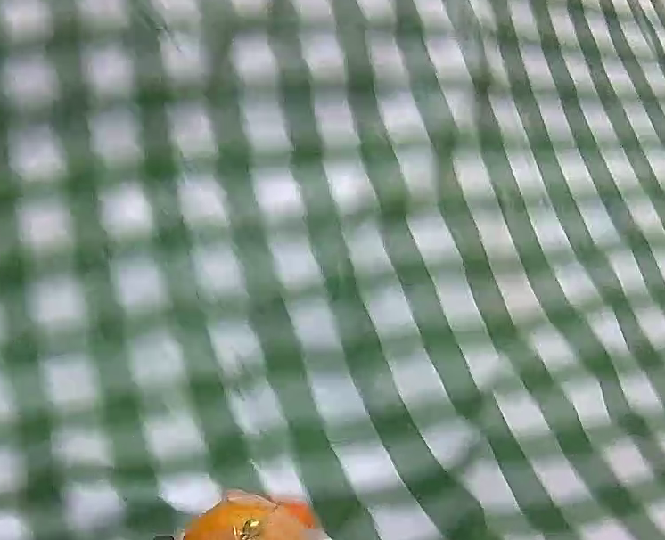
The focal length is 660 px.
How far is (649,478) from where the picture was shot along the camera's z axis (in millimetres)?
398

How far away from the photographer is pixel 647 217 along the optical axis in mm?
621

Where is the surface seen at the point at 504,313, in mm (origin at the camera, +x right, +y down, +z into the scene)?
(139, 31, 527)

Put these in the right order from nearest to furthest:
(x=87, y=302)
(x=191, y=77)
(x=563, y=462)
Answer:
(x=563, y=462) → (x=87, y=302) → (x=191, y=77)

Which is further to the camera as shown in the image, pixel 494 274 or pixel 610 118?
pixel 610 118

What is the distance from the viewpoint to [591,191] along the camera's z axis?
24.41 inches

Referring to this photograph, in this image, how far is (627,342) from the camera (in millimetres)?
516

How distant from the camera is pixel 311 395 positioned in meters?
0.443

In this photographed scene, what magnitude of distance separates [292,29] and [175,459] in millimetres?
371

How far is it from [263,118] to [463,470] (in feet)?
1.038

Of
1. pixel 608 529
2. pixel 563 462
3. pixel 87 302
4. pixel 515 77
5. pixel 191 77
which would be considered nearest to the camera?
pixel 608 529

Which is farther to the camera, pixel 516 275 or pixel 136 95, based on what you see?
pixel 516 275

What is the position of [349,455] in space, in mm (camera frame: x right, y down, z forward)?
(12, 116, 406)

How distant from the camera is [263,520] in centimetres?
12.1

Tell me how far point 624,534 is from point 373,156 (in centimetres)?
35.6

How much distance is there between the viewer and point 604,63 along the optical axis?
701mm

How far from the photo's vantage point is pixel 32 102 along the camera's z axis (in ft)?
1.525

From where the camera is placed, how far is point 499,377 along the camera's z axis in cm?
47.2

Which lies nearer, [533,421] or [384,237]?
[533,421]

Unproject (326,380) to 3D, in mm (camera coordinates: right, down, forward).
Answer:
(-4, 76, 454)

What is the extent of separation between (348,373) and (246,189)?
6.61 inches

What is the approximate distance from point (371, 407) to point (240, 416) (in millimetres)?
89

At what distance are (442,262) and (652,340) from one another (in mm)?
195
